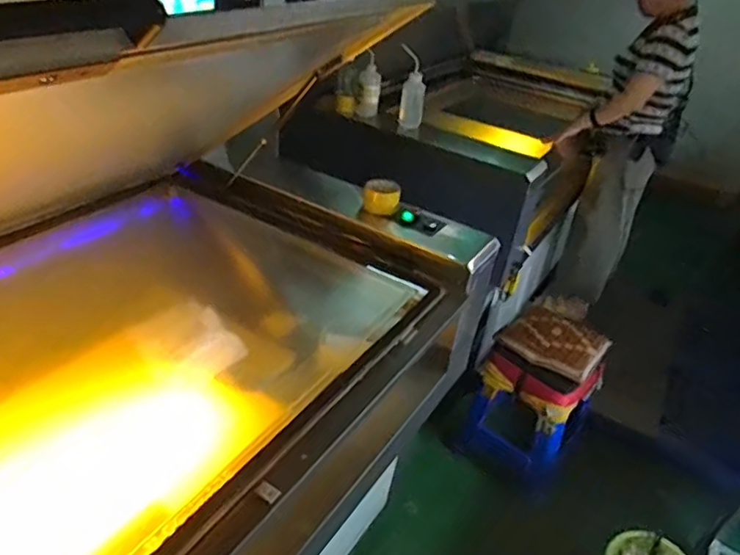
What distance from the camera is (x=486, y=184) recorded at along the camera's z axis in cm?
222.2

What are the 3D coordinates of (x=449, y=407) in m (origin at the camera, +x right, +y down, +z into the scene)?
(0.279, 0.456, 2.040)

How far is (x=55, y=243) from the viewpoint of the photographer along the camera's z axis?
1316 mm

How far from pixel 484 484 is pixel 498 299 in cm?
66.7

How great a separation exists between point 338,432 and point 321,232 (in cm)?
67.3

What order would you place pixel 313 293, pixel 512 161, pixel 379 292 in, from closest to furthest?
pixel 379 292
pixel 313 293
pixel 512 161

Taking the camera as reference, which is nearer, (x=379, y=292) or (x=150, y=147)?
(x=150, y=147)

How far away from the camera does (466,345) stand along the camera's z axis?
1.444m

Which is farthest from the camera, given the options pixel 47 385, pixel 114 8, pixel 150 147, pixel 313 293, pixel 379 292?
pixel 313 293

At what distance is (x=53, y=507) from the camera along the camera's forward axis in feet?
3.465

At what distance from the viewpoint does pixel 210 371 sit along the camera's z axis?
122.8 centimetres

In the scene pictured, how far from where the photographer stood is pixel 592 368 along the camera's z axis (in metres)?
1.825

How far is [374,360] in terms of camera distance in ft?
3.366

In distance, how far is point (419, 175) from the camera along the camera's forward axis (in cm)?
218.5

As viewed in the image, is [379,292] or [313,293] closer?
[379,292]

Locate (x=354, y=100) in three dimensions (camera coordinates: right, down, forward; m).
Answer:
(-0.051, -0.604, 1.994)

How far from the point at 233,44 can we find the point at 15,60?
293mm

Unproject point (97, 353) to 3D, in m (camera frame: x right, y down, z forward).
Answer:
(-0.573, 0.160, 1.225)

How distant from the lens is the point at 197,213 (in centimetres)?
155.9

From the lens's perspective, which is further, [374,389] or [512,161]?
[512,161]

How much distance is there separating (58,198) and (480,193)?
4.860 feet

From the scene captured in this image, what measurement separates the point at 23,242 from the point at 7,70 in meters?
0.909

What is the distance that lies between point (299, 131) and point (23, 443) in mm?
1337
